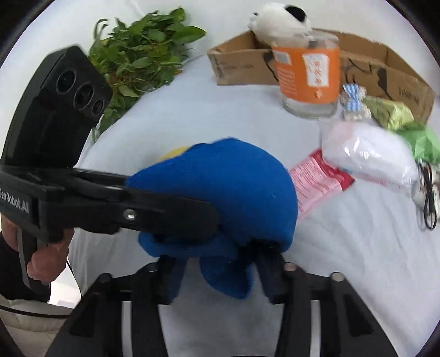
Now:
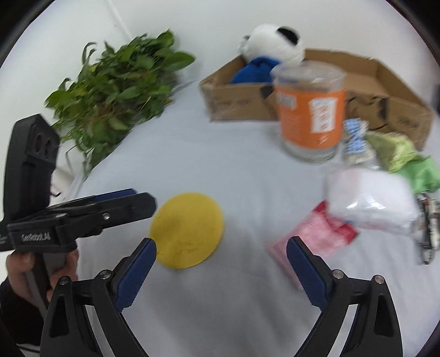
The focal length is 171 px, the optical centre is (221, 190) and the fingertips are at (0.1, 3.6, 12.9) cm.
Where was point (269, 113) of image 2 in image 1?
[274, 77]
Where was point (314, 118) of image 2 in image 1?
[308, 72]
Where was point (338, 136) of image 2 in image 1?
[335, 94]
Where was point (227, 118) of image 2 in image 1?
[233, 82]
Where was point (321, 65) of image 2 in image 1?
[319, 32]
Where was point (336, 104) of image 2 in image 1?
[329, 61]
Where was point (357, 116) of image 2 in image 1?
[355, 82]
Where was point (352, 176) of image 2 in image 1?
[347, 127]
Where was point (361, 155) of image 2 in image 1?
[358, 113]
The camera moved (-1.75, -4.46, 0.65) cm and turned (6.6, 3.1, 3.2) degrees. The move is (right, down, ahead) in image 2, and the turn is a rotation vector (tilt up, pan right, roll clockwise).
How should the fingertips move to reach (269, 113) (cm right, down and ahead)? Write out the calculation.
In image 1: (274, 77)
Lens distortion: too large to triangulate
Depth by eye ≈ 26.7 cm
Right of the camera ≈ 8.4 cm
Down from the camera ≈ -13.5 cm
Offset = (right, down, depth) - fingertips = (8.4, -13.5, 26.7) - (0.1, 3.6, 12.9) = (8.3, -17.1, 13.8) cm
Would the fingertips close on that exact spot? no
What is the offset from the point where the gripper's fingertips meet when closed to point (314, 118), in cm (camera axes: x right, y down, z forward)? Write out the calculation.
In image 1: (308, 72)
Lens distortion: too large to triangulate
Depth by eye ≈ 16.0 cm
Right of the camera ≈ 10.6 cm
Down from the camera ≈ -8.3 cm
Offset = (right, down, depth) - fingertips = (10.6, -8.3, 16.0) - (0.1, 3.6, 12.9) = (10.5, -11.9, 3.1) cm
Would the fingertips close on that exact spot? no
